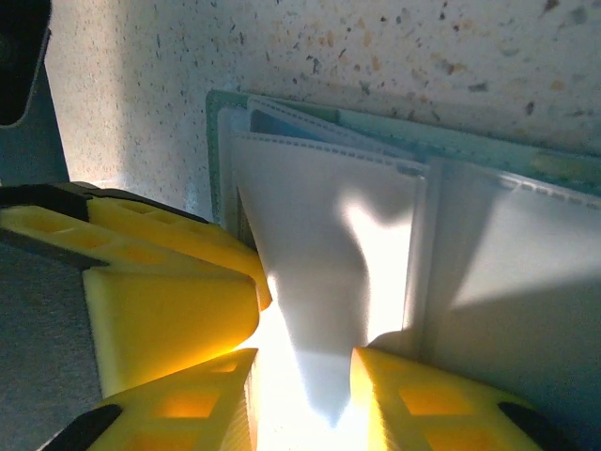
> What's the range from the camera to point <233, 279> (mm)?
89 mm
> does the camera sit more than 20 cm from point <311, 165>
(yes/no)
no
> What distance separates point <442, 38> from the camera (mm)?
65 mm
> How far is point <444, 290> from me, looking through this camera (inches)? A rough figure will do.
3 in
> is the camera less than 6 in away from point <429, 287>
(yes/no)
yes
